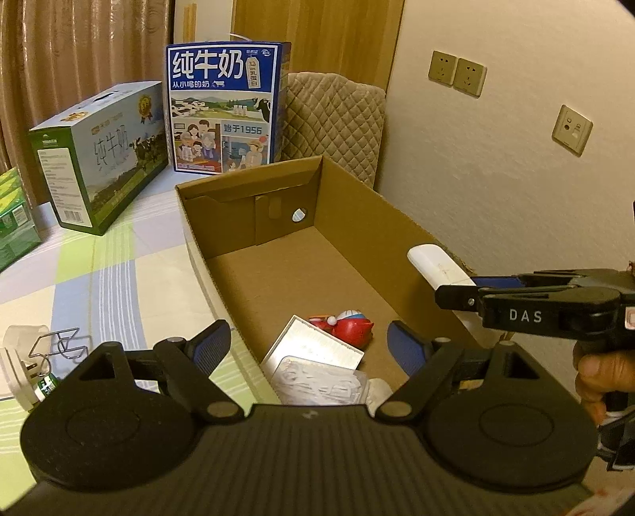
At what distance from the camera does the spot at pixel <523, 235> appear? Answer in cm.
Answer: About 60.1 centimetres
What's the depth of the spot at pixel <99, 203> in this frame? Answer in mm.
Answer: About 395 millimetres
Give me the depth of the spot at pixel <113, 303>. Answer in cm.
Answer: About 33.1 centimetres
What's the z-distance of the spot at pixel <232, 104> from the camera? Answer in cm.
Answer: About 48.1 centimetres
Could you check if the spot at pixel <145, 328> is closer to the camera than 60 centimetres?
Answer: Yes
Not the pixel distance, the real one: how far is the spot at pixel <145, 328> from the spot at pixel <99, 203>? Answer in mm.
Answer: About 241 millimetres
